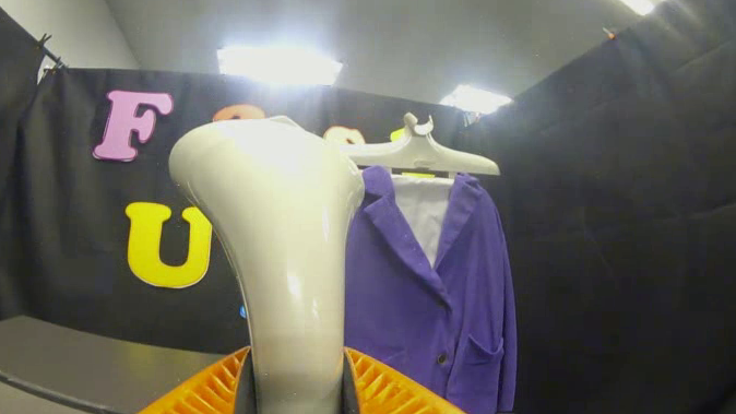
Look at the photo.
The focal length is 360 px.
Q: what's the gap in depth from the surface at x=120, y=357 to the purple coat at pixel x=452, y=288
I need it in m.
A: Approximately 0.181 metres
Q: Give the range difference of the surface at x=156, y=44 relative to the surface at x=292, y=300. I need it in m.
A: Approximately 2.089 metres
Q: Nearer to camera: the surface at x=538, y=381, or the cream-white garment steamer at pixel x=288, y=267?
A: The cream-white garment steamer at pixel x=288, y=267
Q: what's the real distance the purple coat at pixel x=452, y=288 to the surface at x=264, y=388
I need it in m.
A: Approximately 0.550 metres
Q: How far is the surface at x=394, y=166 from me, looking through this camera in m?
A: Approximately 0.687 metres
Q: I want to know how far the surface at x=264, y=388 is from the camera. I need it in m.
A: Approximately 0.103 metres
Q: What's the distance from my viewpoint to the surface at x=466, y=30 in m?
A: Approximately 2.435 metres
